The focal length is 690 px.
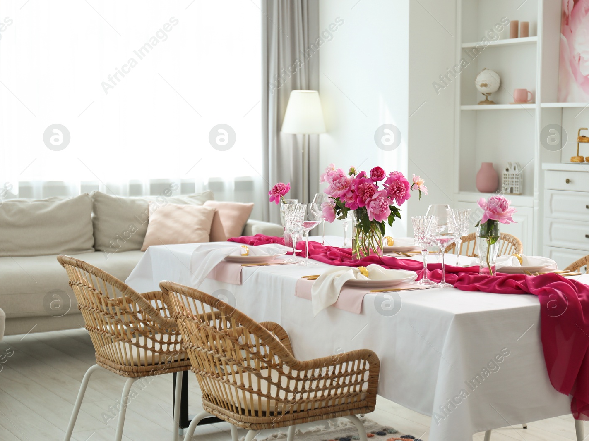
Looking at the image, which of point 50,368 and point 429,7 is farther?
point 429,7

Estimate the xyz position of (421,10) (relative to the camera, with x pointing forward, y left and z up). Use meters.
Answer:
(4.80, -0.88, 1.46)

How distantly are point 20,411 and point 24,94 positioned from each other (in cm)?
242

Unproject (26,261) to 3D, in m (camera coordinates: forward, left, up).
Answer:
(4.19, 1.61, -0.24)

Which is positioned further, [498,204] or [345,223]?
[345,223]

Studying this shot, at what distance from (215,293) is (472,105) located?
3126 millimetres

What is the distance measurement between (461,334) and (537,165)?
305cm

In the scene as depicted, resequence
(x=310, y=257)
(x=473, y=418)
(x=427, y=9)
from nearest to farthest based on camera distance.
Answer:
(x=473, y=418), (x=310, y=257), (x=427, y=9)

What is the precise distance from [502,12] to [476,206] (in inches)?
55.3

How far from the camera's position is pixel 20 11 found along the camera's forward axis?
469 centimetres

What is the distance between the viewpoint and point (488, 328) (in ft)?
5.61

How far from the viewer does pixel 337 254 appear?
2.66m

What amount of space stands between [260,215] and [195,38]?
1.49 meters

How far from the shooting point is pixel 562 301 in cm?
180

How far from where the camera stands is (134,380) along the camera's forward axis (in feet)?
7.50

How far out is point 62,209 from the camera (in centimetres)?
453

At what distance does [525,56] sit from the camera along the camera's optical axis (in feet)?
15.8

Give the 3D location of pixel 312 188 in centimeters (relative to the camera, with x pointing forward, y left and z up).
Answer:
(593, -16, 27)

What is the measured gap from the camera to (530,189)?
4.82m

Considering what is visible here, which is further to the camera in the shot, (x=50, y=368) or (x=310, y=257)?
(x=50, y=368)

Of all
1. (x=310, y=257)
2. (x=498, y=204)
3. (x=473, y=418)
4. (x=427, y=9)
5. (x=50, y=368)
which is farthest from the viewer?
(x=427, y=9)

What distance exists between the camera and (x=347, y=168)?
5490 millimetres

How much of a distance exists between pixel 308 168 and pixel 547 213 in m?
2.25
